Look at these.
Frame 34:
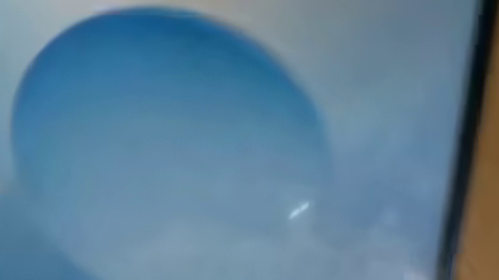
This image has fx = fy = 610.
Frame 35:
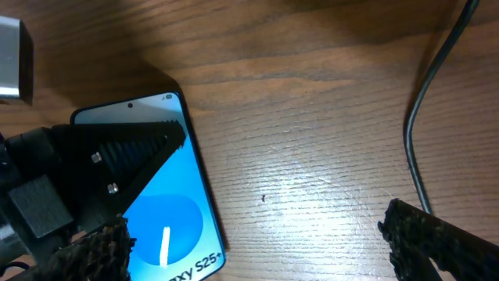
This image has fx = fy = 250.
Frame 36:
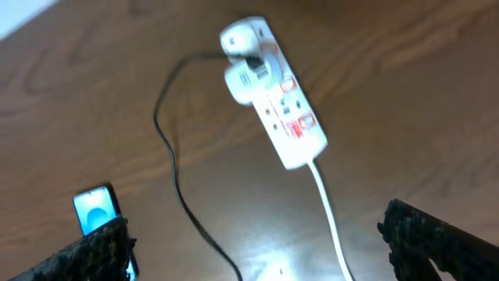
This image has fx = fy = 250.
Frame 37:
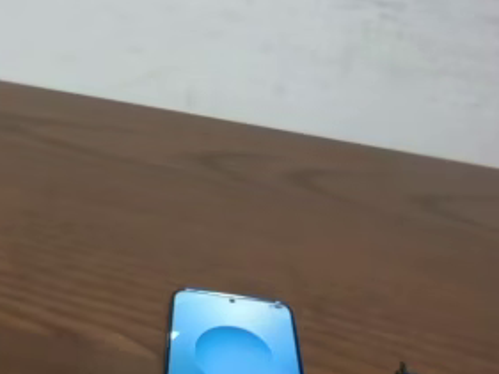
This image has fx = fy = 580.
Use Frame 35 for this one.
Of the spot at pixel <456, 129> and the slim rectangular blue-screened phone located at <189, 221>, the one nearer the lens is the spot at pixel <456, 129>.
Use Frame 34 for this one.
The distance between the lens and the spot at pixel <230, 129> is 3 inches.
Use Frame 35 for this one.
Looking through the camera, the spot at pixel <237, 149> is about 8 inches away.
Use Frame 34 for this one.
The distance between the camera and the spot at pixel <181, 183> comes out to 3 inches.
